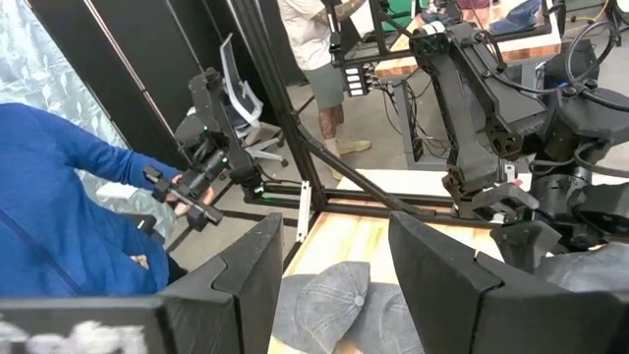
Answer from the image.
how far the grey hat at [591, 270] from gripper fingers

32.7 centimetres

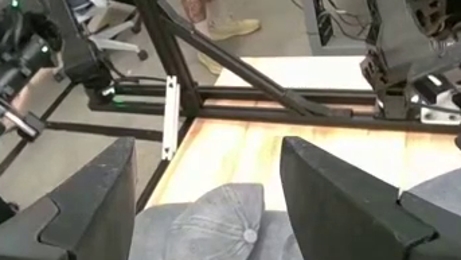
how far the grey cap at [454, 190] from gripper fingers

28.5 centimetres

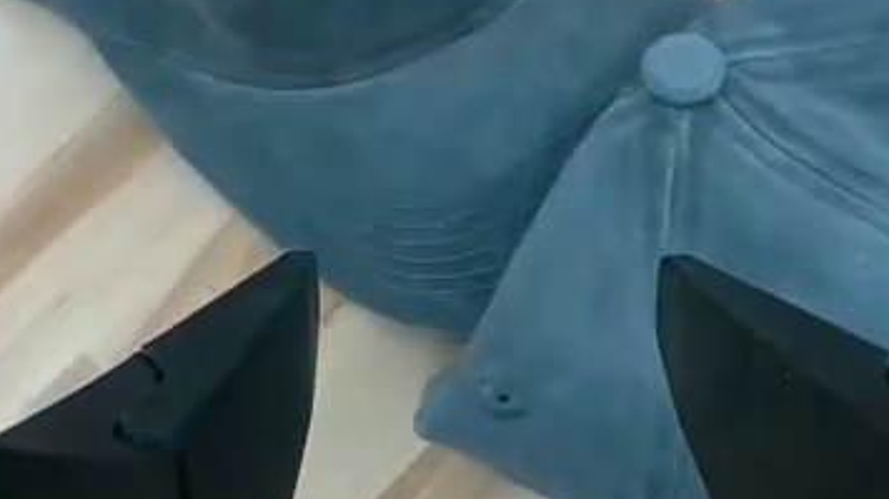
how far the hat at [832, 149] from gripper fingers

9.7 centimetres

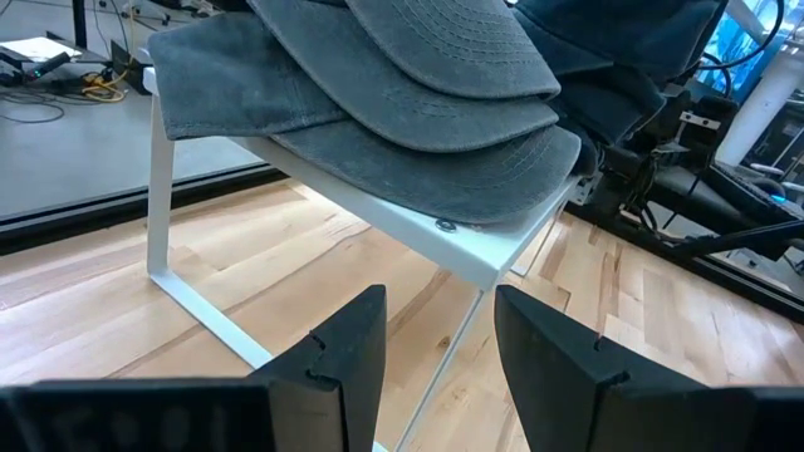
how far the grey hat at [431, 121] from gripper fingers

10.1 centimetres

